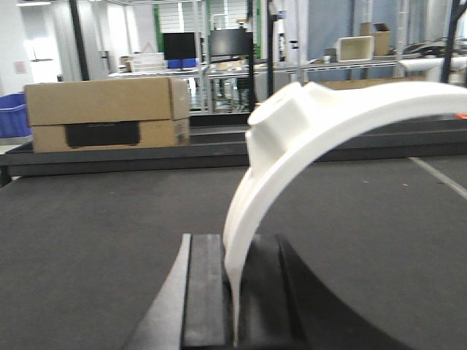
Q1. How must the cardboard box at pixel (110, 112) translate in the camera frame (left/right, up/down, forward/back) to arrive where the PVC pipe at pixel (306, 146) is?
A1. right: 39.9 cm, down: 15.6 cm and back: 106.7 cm

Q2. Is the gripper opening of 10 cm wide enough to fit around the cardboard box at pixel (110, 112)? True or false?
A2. false

